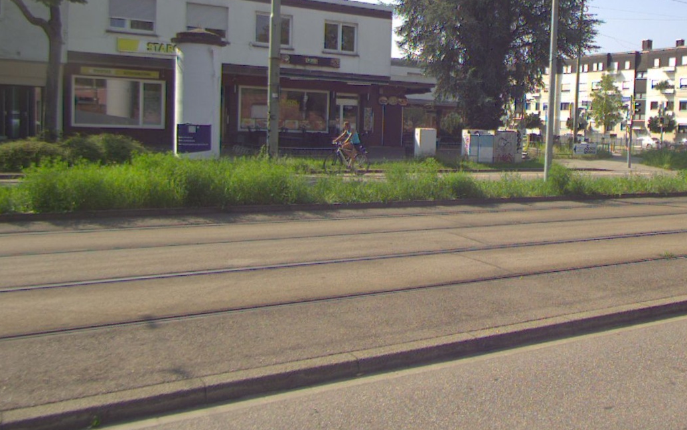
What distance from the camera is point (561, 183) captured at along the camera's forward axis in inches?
571

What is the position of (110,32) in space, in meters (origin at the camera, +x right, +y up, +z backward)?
(-8.93, 6.82, -26.10)

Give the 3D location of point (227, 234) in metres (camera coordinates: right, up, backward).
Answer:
(-1.47, -0.23, -8.75)

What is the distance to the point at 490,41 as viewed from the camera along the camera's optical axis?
41.5 m

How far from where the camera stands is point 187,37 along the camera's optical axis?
2065cm

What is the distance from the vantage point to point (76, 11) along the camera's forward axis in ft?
83.7

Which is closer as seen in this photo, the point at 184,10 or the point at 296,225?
the point at 296,225

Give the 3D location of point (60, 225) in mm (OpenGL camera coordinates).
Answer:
(-3733, -109, -9338)

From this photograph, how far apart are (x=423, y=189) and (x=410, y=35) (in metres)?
33.9

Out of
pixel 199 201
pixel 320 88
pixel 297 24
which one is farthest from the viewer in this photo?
pixel 320 88

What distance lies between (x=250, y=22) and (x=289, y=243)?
72.6 ft

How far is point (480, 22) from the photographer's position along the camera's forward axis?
4080 cm

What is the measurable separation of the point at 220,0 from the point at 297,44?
3714mm

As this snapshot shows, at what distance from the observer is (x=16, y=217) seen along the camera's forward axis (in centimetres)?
948

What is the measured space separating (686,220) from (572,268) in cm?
513

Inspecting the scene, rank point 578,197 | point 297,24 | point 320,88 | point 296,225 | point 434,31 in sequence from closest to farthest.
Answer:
point 296,225 → point 578,197 → point 297,24 → point 320,88 → point 434,31

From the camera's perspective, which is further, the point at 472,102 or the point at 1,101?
the point at 472,102

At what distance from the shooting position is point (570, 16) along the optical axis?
122ft

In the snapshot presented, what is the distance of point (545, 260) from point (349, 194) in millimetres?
5231

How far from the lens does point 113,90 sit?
111 ft

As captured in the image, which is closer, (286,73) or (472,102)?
(286,73)

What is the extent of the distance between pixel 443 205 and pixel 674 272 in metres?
5.52

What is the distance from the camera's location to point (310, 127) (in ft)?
107
